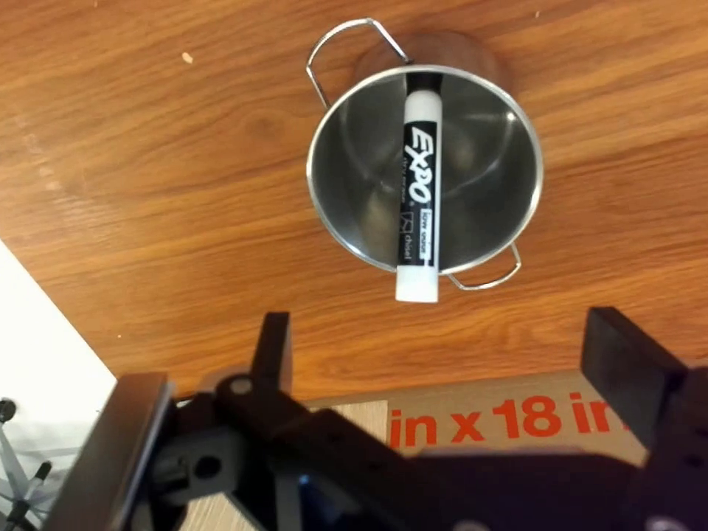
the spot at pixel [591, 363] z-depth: 16.0 cm.
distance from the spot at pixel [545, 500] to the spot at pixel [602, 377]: 7.9 cm.
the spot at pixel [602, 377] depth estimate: 15.4 cm.
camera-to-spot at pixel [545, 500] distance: 8.6 cm.
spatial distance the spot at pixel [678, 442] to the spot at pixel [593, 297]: 27.6 cm.
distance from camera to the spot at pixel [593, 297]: 34.8 cm.
